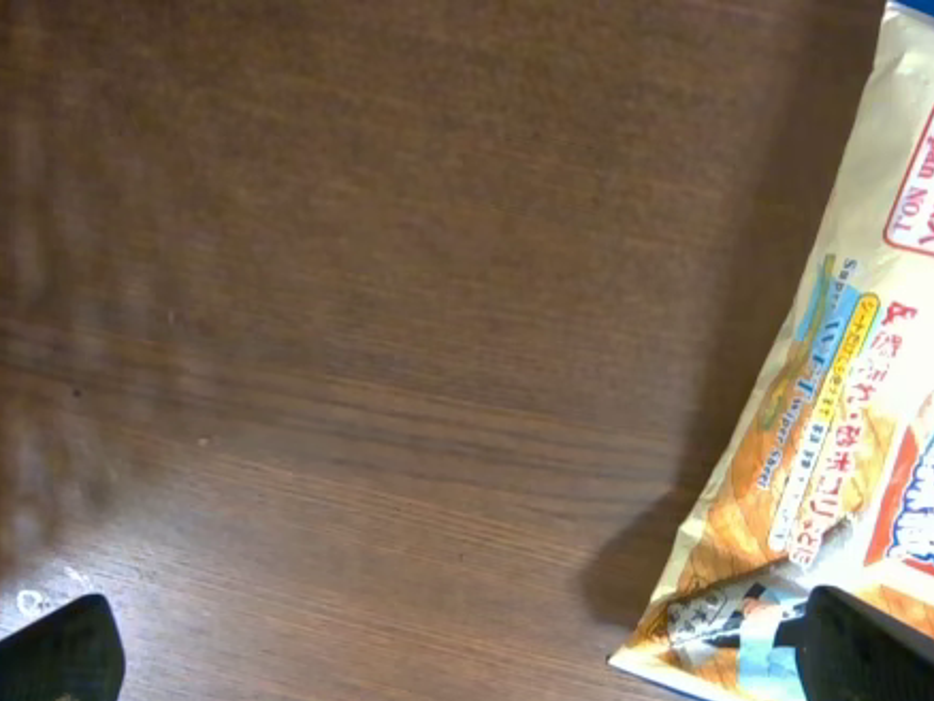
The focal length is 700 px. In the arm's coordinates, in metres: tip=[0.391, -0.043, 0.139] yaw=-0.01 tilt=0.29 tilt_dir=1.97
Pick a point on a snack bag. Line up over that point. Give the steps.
Snack bag: at (928, 478)
Where the gripper would land: (513, 405)
Gap right in the picture ≈ 0.119 m
Gap up in the picture ≈ -0.009 m
Picture right, in the arm's axes = (cos(yaw), sin(yaw)) = (cos(-0.01), sin(-0.01)) = (1.000, -0.010)
Picture up, in the arm's axes = (-sin(yaw), cos(yaw)) = (0.010, 1.000)
Move = gap right · picture right + gap up · picture up = 0.119 · (1.000, -0.010) + (-0.009) · (0.010, 1.000) = (0.119, -0.010) m
Target = tip + move = (0.391, -0.043) + (0.119, -0.010) = (0.510, -0.053) m
Length of the move = √(0.119² + (-0.010)²) = 0.119 m
Lined up before moving (within 0.02 m)? 0.119 ≥ 0.02, so no
